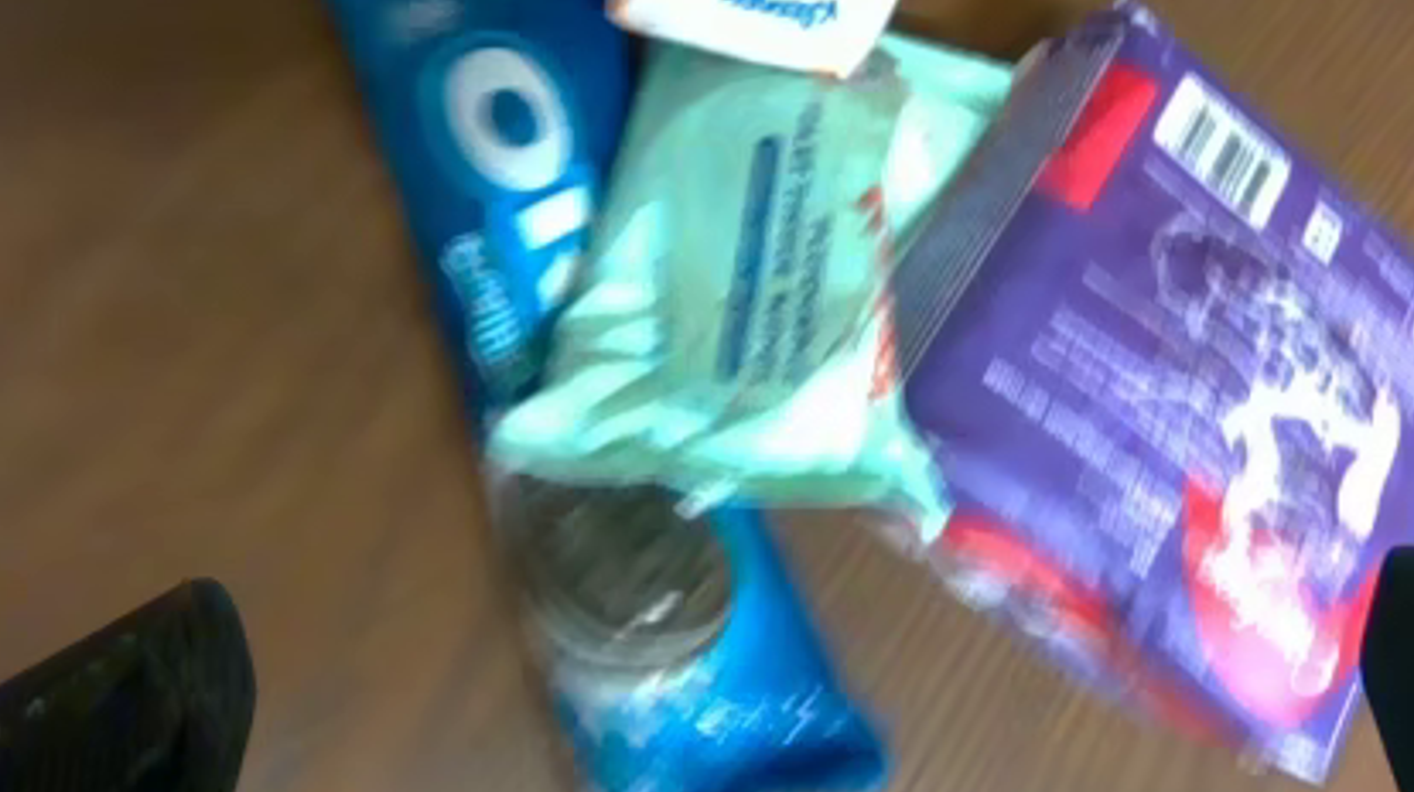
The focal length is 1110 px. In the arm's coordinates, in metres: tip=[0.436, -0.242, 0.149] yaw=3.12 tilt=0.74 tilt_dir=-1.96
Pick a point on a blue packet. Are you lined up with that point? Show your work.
Blue packet: pixel (469, 168)
Going straight down, the gripper lands at: (576, 601)
Offset right in the image ≈ -0.027 m
Offset up in the image ≈ 0.081 m
Image right, in the arm's axes = (cos(yaw), sin(yaw)) = (cos(3.12), sin(3.12)) = (-1.000, 0.022)
Image up, in the arm's axes = (-sin(yaw), cos(yaw)) = (-0.022, -1.000)
Move = offset right × image right + offset up × image up = -0.027 × (-1.000, 0.022) + 0.081 × (-0.022, -1.000) = (0.025, -0.082) m
New position = tip + move = (0.436, -0.242) + (0.025, -0.082) = (0.461, -0.324) m
Distance to move = √(0.025² + (-0.082)²) = 0.086 m
Lined up (within 0.02 m)? 0.086 ≥ 0.02, so no
